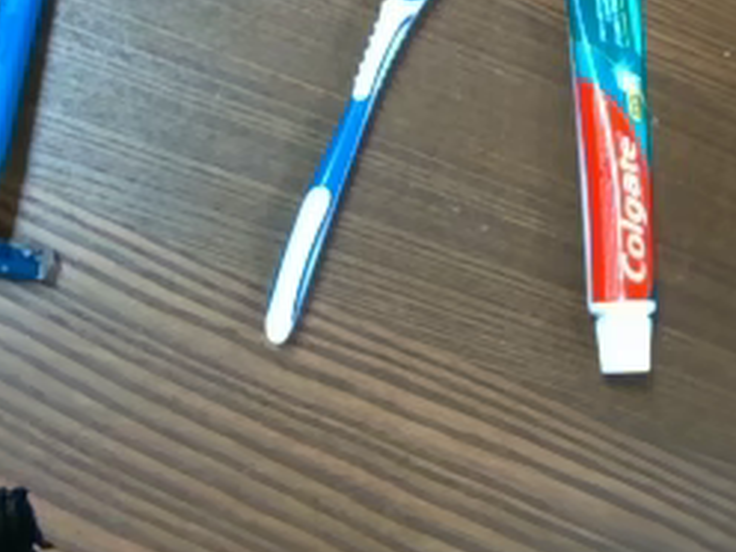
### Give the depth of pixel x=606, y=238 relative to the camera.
298mm

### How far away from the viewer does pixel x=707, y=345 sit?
318mm

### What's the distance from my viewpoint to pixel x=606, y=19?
307mm

